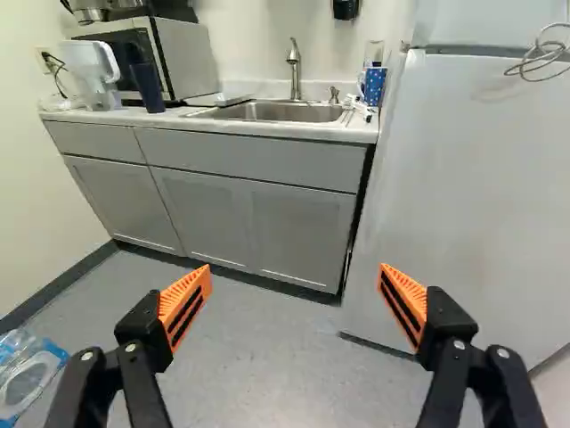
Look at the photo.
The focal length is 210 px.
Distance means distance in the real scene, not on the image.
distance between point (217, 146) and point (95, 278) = 41.1 inches.
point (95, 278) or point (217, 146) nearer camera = Point (217, 146).
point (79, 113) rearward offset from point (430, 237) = 12.5 inches.
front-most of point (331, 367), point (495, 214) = Point (495, 214).
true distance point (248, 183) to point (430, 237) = 23.4 inches.
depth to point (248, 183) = 30.6 inches.
